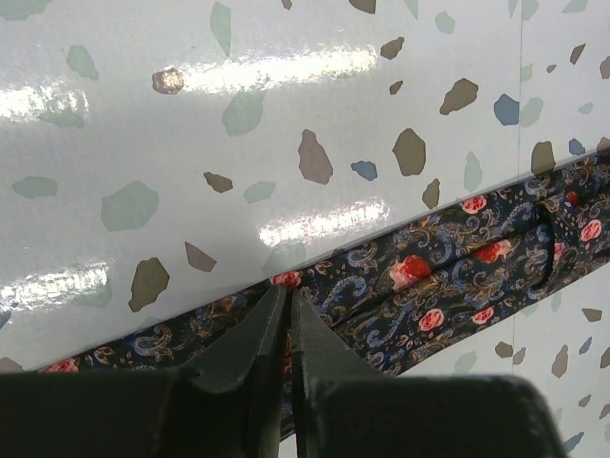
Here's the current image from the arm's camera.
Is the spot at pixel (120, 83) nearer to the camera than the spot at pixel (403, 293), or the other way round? spot at pixel (120, 83)
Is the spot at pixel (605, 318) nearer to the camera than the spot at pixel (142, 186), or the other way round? spot at pixel (142, 186)
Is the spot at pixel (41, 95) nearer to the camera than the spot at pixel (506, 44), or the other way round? spot at pixel (41, 95)
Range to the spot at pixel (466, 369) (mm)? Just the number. 195
